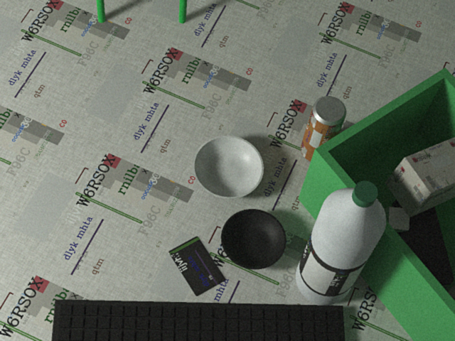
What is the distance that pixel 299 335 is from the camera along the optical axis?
1324 millimetres

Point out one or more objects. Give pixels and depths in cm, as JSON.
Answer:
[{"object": "bottle", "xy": [340, 243], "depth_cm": 116.1}, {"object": "cube", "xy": [397, 219], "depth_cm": 134.6}]

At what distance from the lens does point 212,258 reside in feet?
4.552

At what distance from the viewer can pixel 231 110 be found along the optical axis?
1514 millimetres

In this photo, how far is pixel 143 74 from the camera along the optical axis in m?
1.533

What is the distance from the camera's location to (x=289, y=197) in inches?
56.94

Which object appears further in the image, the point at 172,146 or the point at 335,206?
the point at 172,146

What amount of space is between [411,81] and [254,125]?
0.980ft

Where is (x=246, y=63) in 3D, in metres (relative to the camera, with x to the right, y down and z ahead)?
(0.033, -0.187, 1.560)

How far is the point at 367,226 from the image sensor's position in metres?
1.143

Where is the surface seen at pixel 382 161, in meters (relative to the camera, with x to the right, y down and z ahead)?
(0.259, -0.015, 1.487)

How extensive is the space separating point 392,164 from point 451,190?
16.9 cm

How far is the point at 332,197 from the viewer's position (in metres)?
1.178

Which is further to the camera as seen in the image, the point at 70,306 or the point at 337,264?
the point at 70,306

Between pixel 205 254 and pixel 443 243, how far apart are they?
37.0cm

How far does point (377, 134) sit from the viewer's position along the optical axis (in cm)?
139.0

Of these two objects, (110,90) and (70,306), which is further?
(110,90)

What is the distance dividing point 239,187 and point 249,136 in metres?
0.102
